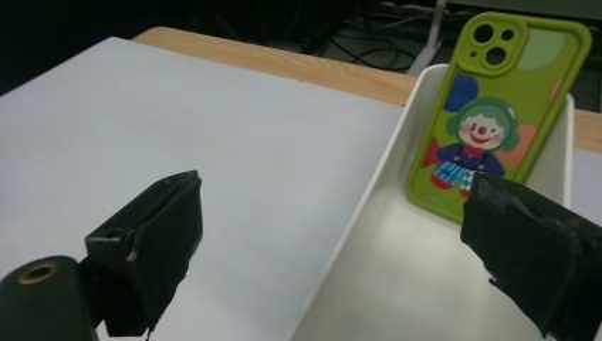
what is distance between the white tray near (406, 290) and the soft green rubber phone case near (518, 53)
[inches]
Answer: 7.1 in
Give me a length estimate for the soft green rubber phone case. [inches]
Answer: 5.8 in
